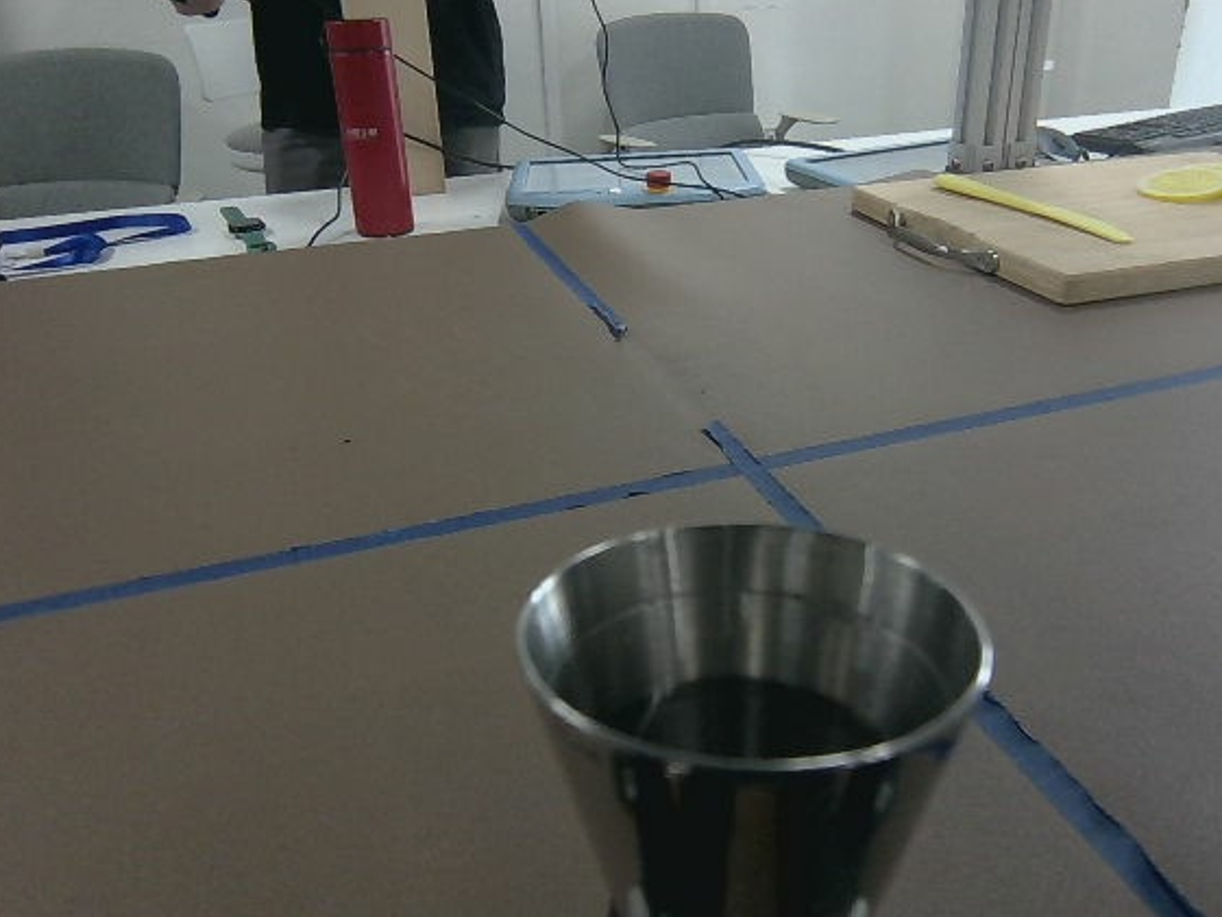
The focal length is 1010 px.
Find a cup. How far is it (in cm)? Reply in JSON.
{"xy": [759, 693], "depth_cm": 19.2}
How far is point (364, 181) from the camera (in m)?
1.085
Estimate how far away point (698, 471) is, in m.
0.391
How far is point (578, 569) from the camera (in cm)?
19.1
